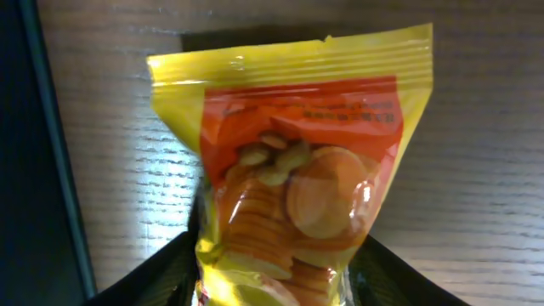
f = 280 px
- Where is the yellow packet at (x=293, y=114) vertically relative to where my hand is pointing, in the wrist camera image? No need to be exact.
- up: 5 centimeters
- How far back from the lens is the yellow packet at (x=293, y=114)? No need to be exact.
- 6 centimeters
